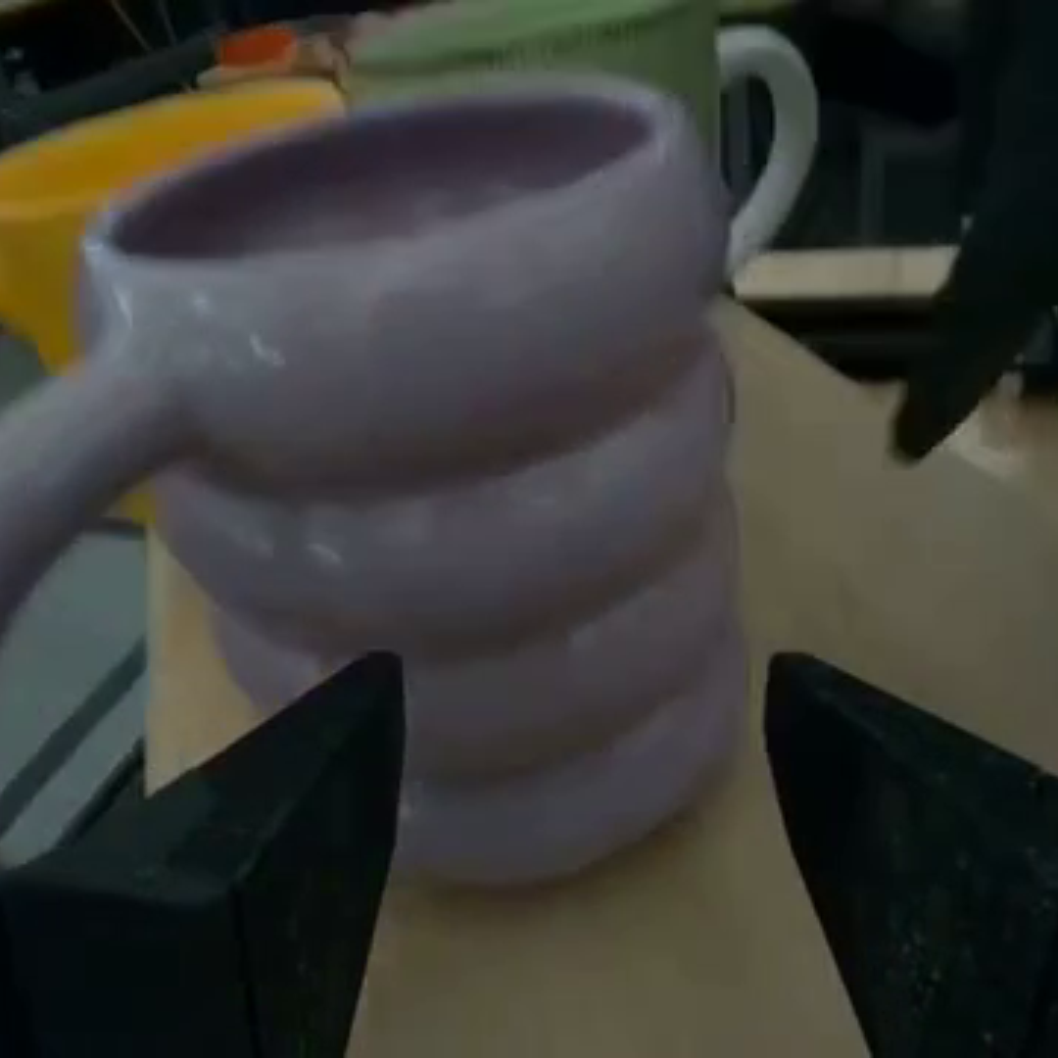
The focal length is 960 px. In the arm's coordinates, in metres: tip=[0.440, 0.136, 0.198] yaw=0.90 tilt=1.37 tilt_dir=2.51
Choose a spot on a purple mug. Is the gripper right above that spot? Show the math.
Purple mug: at (448, 504)
Spot straight below the gripper: (602, 703)
Offset right in the image ≈ -0.012 m
Offset up in the image ≈ 0.006 m
Image right, in the arm's axes = (cos(yaw), sin(yaw)) = (cos(0.90), sin(0.90)) = (0.622, 0.783)
Image up, in the arm's axes = (-sin(yaw), cos(yaw)) = (-0.783, 0.622)
Move = offset right · image right + offset up · image up = -0.012 · (0.622, 0.783) + 0.006 · (-0.783, 0.622) = (-0.012, -0.006) m
Goal = tip + move = (0.440, 0.136) + (-0.012, -0.006) = (0.428, 0.130) m
Length of the move = √((-0.012)² + (-0.006)²) = 0.013 m
Lined up (within 0.02 m)? 0.013 < 0.02, so yes
